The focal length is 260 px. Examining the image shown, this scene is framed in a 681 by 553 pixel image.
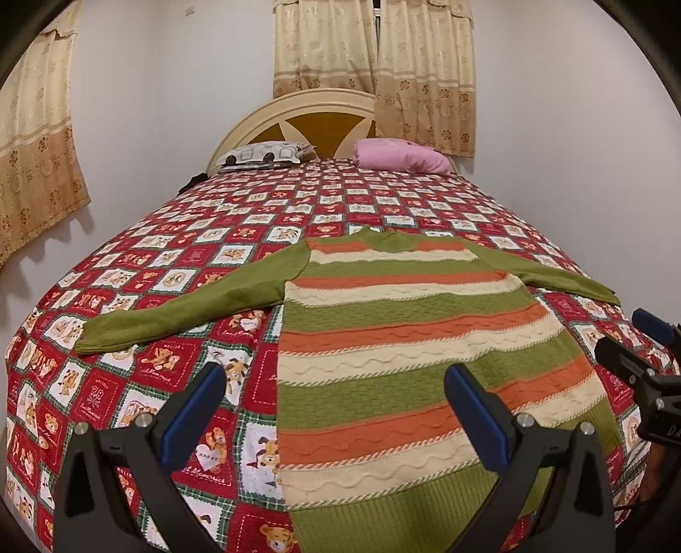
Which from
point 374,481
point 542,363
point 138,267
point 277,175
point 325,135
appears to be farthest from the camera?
point 325,135

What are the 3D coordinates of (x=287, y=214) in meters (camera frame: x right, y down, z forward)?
(-0.126, -0.213, 0.701)

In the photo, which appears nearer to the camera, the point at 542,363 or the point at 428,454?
the point at 428,454

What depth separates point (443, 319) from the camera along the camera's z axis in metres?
0.32

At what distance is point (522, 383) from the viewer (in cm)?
21.9

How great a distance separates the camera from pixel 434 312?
0.34 metres

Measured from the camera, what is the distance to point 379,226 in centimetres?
61.6

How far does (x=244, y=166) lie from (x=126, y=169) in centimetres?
101.4

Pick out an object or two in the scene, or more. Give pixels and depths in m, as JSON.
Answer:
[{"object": "bedspread", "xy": [141, 272], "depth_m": 0.476}]

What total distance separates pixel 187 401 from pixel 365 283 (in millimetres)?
341

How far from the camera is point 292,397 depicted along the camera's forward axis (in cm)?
23.7

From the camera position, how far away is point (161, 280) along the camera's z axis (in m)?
0.44

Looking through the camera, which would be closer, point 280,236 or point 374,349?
point 374,349

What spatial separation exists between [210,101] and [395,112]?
4.718 ft

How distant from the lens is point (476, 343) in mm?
276

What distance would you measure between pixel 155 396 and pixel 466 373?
304 mm

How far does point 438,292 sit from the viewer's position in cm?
37.0

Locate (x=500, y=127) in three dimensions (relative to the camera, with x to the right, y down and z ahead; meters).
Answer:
(1.336, -1.292, 1.447)
